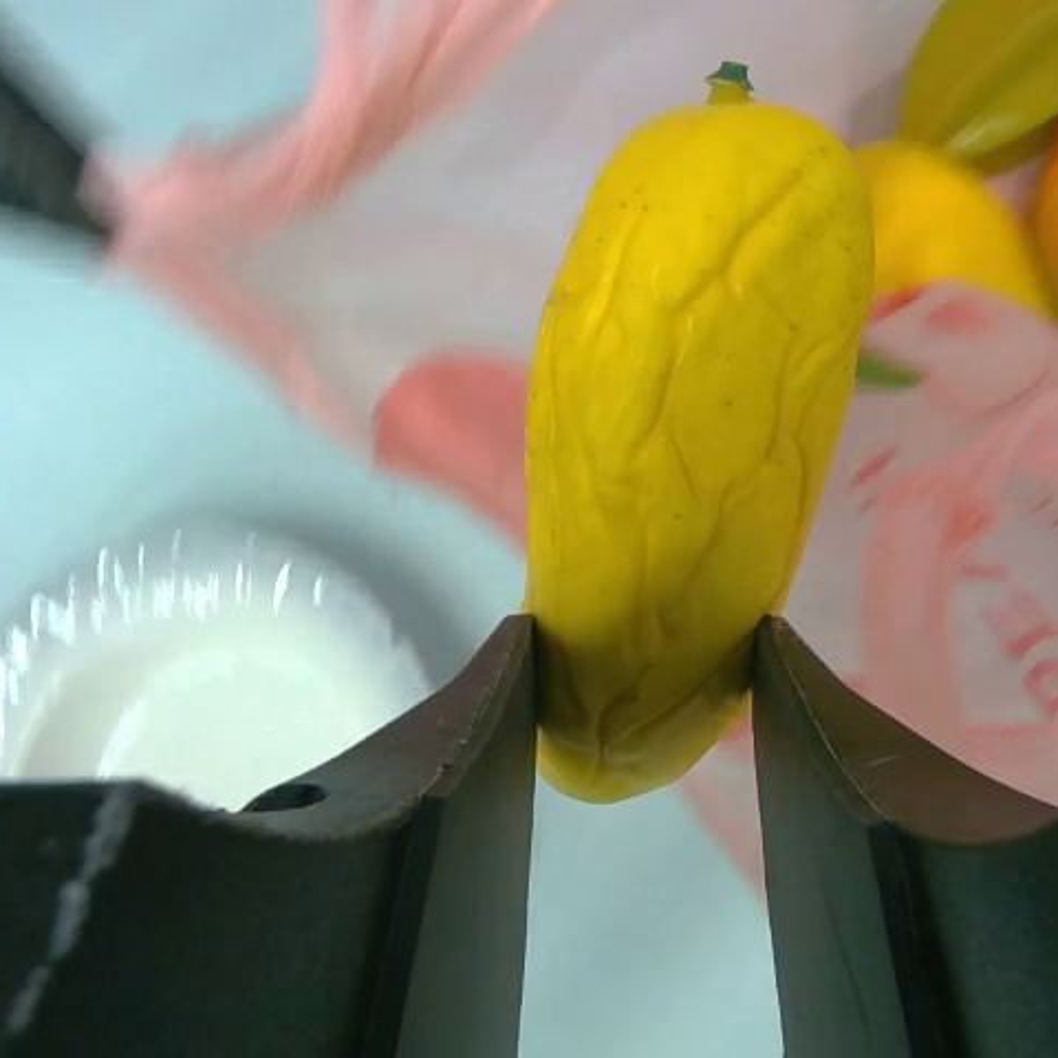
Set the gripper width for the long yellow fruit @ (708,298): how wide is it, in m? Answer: The estimated width of the long yellow fruit @ (708,298) is 0.048 m.
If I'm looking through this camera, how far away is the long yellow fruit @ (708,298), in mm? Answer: The long yellow fruit @ (708,298) is at a depth of 119 mm.
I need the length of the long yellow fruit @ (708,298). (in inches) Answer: The actual length of the long yellow fruit @ (708,298) is close to 4.6 in.
